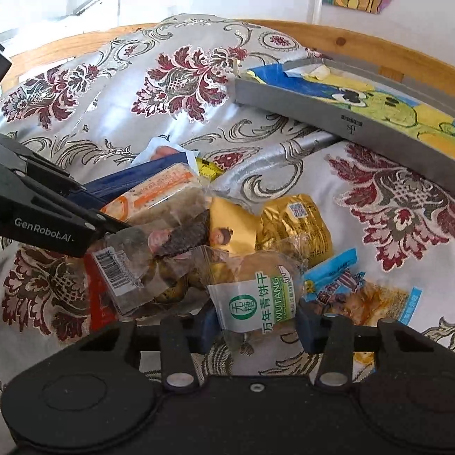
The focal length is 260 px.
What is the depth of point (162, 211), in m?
0.188
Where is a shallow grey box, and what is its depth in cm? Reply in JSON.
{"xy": [261, 97], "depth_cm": 29.1}
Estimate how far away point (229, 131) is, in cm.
32.8
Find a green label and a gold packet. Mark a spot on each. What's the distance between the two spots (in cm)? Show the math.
Green label: at (241, 305), depth ≈ 11.9 cm
Gold packet: at (233, 226), depth ≈ 16.5 cm
Difference in the image plane ≈ 4.0 cm
Depth difference = 16.5 - 11.9 = 4.6 cm
Distance = sqrt(difference in the image plane^2 + depth difference^2) = sqrt(4.0^2 + 4.6^2) = 6.1 cm
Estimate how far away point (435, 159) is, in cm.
19.7
